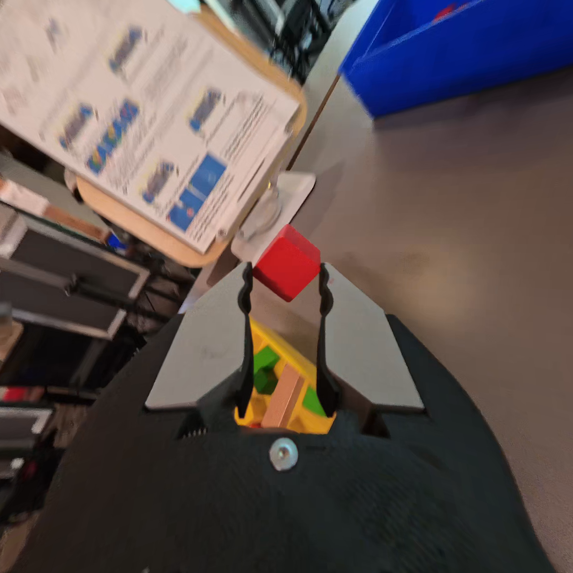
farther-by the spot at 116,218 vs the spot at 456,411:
309 millimetres
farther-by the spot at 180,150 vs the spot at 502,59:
98 millimetres
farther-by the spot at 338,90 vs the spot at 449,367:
355 millimetres
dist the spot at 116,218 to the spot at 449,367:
474 millimetres
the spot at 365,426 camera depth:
66 millimetres
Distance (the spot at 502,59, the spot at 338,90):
387 millimetres
